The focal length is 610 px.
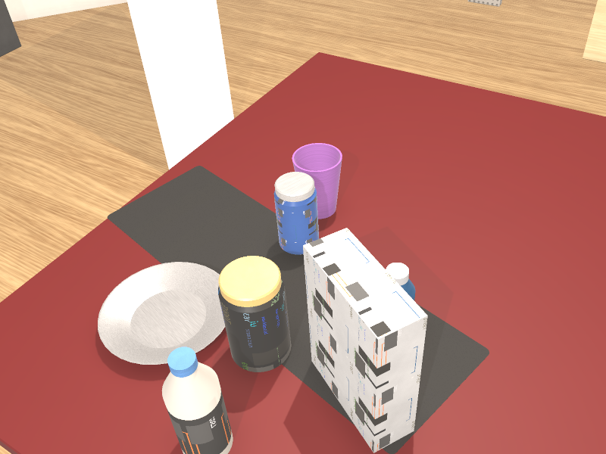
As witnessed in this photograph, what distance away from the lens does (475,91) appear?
1.360m

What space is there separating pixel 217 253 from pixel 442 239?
37.2 cm

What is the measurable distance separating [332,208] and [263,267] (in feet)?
1.027

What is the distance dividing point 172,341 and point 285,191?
27.4 centimetres

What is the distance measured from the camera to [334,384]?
0.781 meters

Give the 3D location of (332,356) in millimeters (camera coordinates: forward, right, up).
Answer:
(745, 36, -158)

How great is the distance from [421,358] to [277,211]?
38.0 cm

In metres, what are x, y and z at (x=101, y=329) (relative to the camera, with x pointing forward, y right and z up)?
(0.876, -0.288, -0.147)

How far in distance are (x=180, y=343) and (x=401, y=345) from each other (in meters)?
0.375

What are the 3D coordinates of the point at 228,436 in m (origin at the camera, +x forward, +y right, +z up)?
(0.735, -0.090, -0.252)

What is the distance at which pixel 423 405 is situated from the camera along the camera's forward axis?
0.781 meters

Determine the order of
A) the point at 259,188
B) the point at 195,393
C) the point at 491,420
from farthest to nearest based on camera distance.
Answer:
the point at 259,188
the point at 491,420
the point at 195,393

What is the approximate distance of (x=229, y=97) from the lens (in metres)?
2.336

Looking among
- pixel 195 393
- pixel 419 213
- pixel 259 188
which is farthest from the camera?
pixel 259 188

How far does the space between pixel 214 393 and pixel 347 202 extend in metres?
0.513

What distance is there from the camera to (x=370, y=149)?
1.216 m

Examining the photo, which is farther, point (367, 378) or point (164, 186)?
point (164, 186)

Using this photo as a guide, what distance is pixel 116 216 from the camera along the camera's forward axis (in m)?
1.101

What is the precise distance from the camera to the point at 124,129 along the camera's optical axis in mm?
2519

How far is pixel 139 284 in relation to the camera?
3.116ft

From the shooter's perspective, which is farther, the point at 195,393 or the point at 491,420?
the point at 491,420

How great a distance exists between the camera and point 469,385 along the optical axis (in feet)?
2.621
